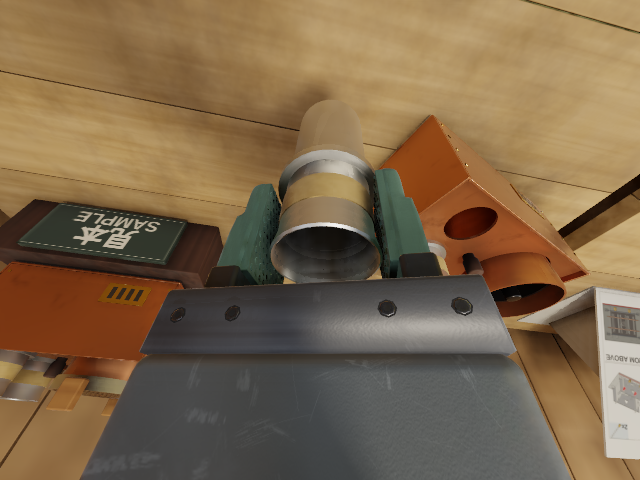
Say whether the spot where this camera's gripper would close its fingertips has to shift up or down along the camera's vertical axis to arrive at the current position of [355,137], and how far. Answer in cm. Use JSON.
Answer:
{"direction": "up", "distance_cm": 4.2}

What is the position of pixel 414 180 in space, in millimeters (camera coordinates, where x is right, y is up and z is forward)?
(96, 61, 242)

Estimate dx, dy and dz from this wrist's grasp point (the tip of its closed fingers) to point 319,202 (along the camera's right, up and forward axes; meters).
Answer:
(-0.004, -0.004, -0.033)

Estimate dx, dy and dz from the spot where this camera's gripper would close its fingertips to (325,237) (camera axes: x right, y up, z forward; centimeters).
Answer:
(-0.1, -1.8, 1.2)

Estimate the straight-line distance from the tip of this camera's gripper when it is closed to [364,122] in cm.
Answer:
19.2

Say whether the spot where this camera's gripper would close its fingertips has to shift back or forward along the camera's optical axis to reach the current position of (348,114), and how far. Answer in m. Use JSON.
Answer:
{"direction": "forward", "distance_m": 0.026}

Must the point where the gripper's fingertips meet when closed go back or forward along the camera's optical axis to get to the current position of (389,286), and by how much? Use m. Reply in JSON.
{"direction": "back", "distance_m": 0.065}

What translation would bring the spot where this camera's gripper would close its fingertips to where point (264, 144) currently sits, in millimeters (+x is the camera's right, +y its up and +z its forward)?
(-75, 102, 172)

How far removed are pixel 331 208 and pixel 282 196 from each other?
5.1 centimetres

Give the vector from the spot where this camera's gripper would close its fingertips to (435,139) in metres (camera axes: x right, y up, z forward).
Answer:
(0.112, 0.082, 0.108)

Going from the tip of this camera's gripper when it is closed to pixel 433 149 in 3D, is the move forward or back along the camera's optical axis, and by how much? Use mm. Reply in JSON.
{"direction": "forward", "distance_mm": 105}

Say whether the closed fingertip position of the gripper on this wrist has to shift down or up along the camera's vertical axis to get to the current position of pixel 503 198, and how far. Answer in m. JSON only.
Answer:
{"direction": "up", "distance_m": 0.019}

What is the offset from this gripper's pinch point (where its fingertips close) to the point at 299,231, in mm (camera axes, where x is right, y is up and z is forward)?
(-16, -14, 6)

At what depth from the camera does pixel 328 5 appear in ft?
0.66

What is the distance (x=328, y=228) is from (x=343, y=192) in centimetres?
4.8

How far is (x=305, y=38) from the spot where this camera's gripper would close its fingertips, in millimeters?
190

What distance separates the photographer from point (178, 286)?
1.220 feet

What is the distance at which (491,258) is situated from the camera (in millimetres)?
274

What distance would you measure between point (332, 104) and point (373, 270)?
4.59 inches

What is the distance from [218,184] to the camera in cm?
35.4
